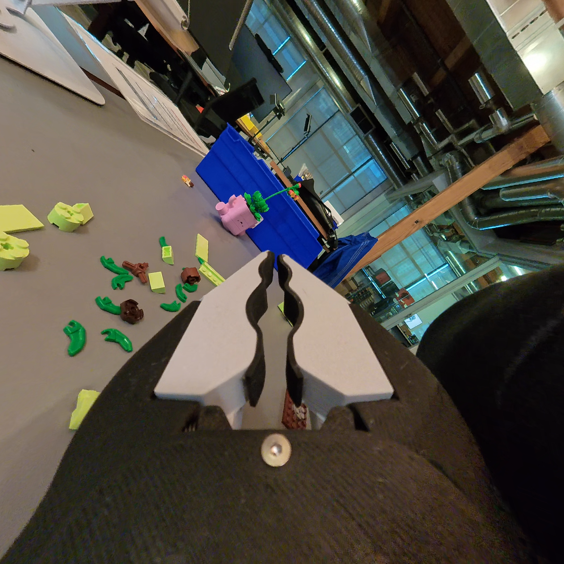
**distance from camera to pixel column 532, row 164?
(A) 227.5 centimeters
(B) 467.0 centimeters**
(A) 227.5 centimeters

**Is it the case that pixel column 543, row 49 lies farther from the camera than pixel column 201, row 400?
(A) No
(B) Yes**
(B) Yes

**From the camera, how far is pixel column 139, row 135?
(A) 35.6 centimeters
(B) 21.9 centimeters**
(A) 35.6 centimeters

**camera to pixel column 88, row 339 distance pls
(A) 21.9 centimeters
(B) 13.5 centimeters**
(B) 13.5 centimeters

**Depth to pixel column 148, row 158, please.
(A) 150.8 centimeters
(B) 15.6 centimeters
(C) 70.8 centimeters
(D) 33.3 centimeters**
(D) 33.3 centimeters

